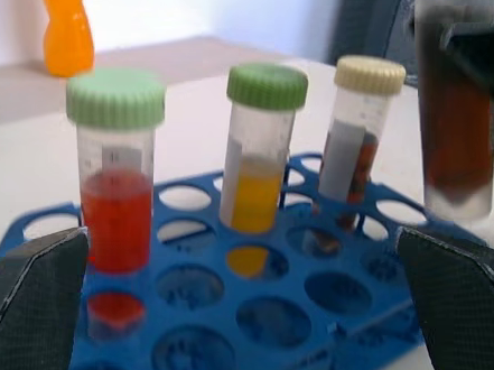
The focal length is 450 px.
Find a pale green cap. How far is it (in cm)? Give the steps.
Pixel: (111, 99)
Endpoints: (66, 99), (164, 99)
Apparent span = 164 - 66 = 98 px
Actual span: about 3.5 cm
Distance = focal length * actual span / apparent span = 450 * 3.5 / 98 = 16.1 cm
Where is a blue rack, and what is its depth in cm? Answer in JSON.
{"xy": [233, 354], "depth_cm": 15.5}
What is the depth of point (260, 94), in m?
0.19
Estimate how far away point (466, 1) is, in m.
0.17
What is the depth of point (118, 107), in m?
0.15
